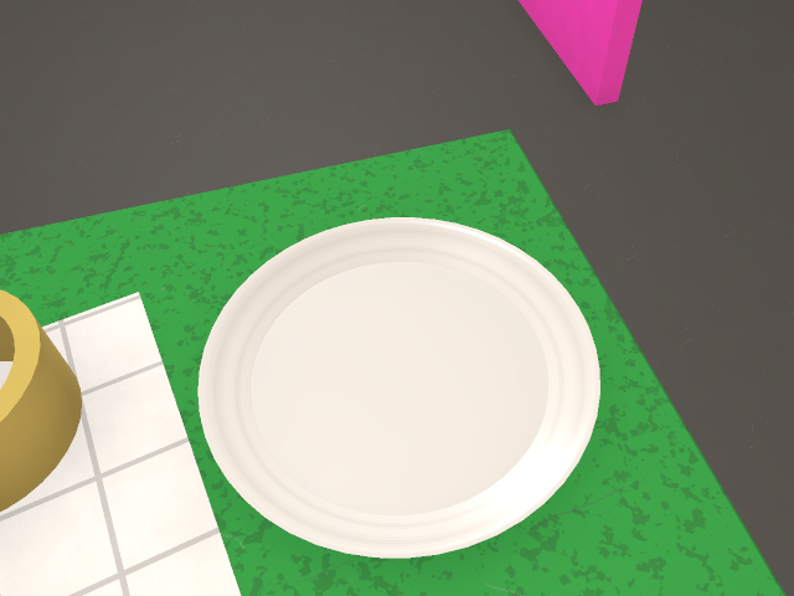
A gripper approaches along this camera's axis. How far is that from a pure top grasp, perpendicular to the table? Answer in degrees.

39

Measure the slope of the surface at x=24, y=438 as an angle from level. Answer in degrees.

90

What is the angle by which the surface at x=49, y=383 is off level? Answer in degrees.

90

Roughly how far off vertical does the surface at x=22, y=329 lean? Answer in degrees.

90

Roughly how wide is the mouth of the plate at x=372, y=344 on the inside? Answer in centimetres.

18.5

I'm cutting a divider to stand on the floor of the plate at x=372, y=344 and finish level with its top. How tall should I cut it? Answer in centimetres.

1.2

